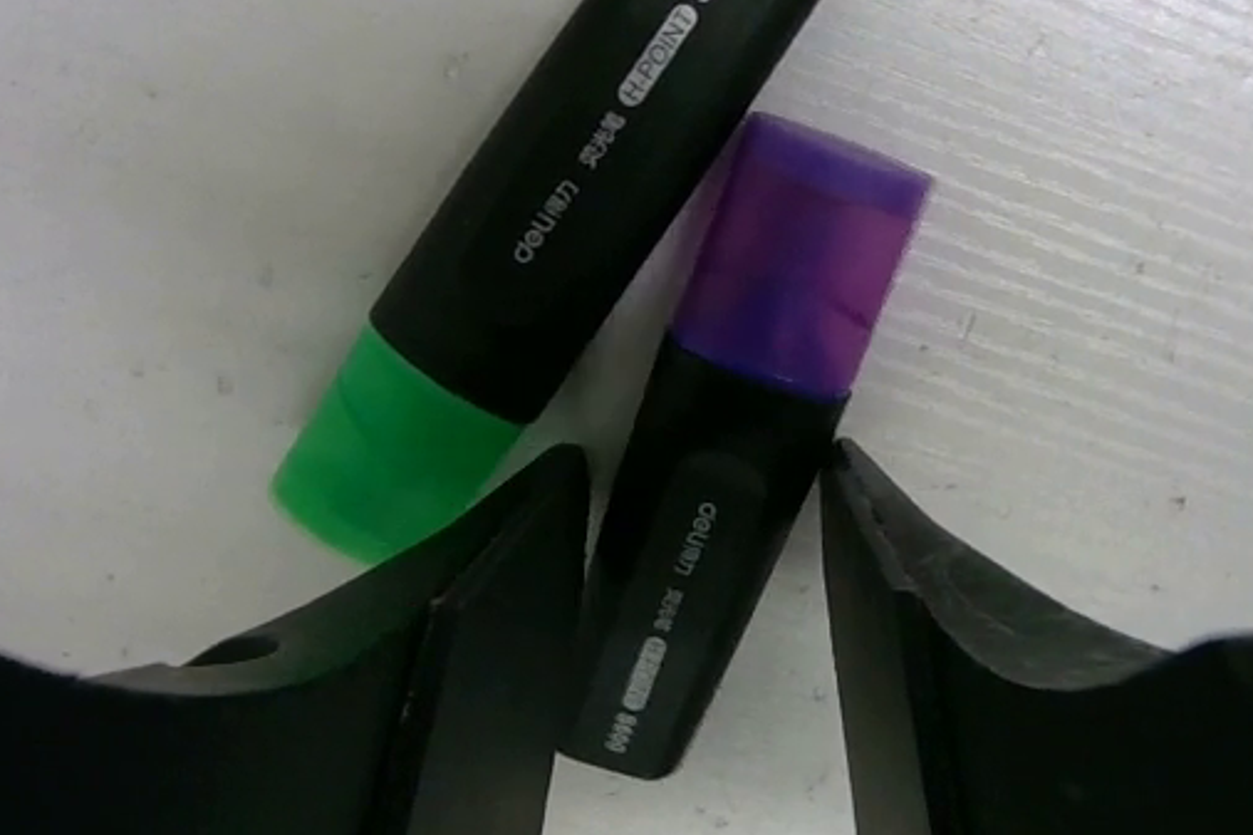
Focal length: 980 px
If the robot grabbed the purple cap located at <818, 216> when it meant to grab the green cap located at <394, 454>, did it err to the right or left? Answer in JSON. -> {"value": "right"}
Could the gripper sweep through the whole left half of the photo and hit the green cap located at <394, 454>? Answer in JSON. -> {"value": "yes"}
